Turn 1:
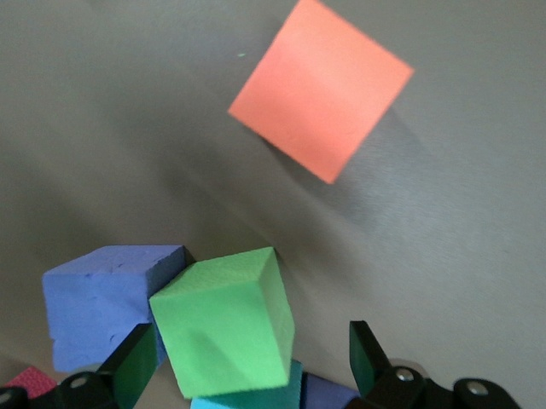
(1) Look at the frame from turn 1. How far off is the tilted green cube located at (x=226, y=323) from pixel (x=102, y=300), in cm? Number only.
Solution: 7.0
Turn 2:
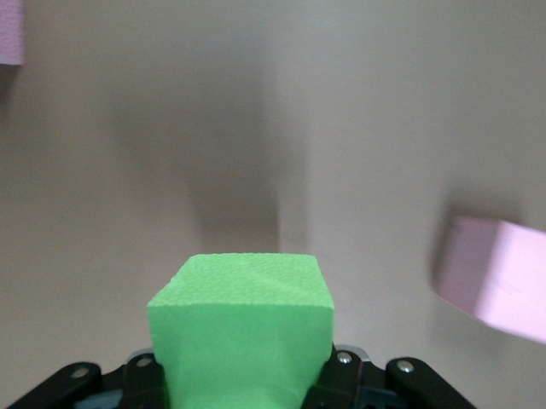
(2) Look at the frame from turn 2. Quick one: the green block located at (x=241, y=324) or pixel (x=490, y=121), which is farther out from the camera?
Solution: pixel (x=490, y=121)
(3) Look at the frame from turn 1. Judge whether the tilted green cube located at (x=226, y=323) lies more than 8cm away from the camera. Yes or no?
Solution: yes
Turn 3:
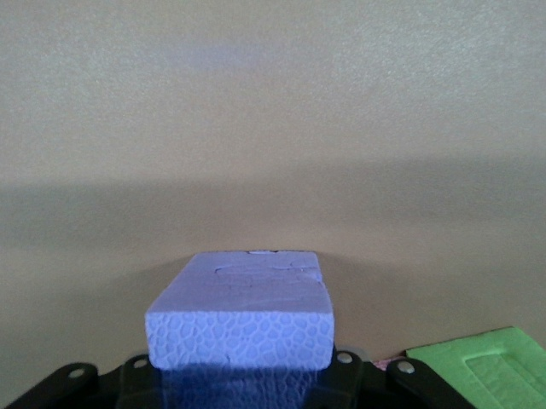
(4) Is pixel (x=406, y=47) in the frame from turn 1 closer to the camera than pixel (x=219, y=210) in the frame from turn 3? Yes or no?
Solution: no
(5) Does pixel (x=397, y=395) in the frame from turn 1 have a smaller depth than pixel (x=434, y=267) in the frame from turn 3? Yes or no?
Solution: yes
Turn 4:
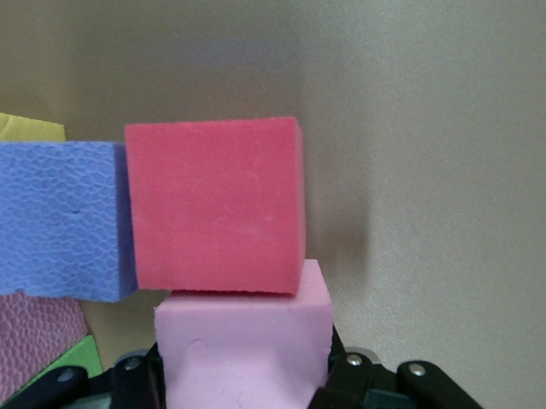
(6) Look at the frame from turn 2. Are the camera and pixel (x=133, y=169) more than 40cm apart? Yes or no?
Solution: no
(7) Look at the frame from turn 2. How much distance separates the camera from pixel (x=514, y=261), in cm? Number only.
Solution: 20.2
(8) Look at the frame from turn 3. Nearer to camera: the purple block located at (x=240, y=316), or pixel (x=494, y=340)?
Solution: purple block located at (x=240, y=316)
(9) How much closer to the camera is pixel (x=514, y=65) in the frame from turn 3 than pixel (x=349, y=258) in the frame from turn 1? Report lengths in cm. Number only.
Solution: 6.9
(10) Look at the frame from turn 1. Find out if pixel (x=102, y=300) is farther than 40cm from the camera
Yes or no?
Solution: no
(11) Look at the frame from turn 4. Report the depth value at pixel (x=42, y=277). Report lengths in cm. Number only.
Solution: 11.8
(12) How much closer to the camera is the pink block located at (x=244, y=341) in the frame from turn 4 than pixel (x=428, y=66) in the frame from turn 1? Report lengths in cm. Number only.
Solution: 7.6
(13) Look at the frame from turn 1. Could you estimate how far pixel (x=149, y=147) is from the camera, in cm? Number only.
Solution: 21.9
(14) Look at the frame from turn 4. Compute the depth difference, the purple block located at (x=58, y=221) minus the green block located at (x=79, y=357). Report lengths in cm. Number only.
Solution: -6.2
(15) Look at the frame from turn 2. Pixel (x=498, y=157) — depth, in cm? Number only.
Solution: 25.5
